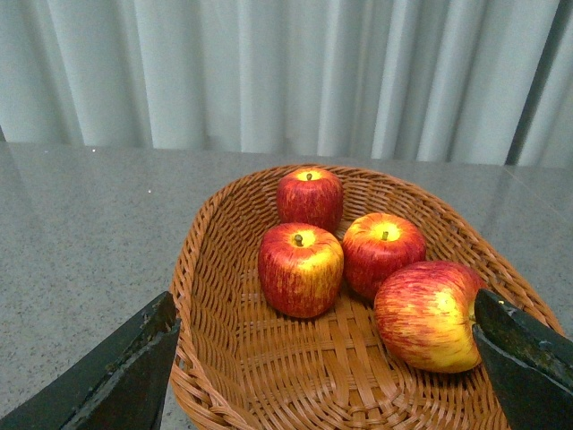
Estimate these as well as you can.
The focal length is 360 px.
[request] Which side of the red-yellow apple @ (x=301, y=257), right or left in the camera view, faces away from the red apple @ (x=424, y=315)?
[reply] left
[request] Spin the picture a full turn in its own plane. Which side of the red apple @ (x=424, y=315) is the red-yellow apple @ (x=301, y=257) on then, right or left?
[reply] left
